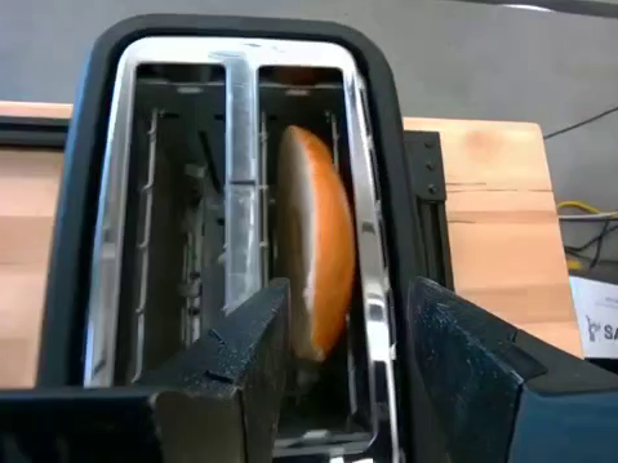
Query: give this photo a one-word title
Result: toaster
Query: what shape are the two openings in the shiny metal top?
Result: they're long, narrow rectangles.
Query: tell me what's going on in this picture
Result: a gripper is over a black and silver toaster on a wooden surface, with a piece of bread that looks like a bagel half in the right slot and the left slot empty.
Query: Looking at this picture, how long is the bagel at pixel (320, 257)? Use m.
Result: It's 0.099 m long.
